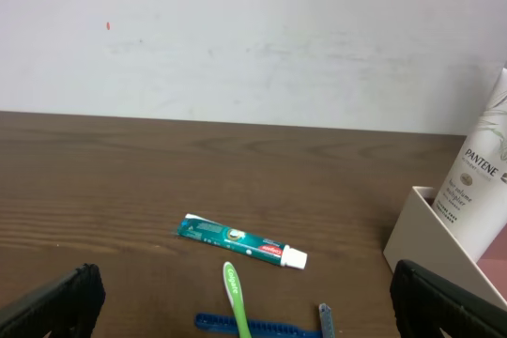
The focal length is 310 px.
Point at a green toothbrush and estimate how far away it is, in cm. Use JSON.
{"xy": [230, 275], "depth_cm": 27.8}
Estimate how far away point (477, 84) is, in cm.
59.1
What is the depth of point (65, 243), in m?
0.316
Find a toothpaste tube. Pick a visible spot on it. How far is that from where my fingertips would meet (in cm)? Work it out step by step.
Where the fingertips would meet: pixel (236, 277), depth ~ 9.5 cm
Toothpaste tube: pixel (198, 229), depth ~ 33.4 cm
Forward = object depth - fingertip depth = 33.4 - 9.5 = 23.9 cm
Right of the fingertips ~ -4.4 cm
Down from the fingertips ~ 3.1 cm
Distance = sqrt(forward**2 + right**2 + down**2) = sqrt(23.9**2 + (-4.4)**2 + 3.1**2) = 24.5 cm
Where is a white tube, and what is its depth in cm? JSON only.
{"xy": [491, 181], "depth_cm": 22.3}
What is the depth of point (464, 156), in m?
0.245
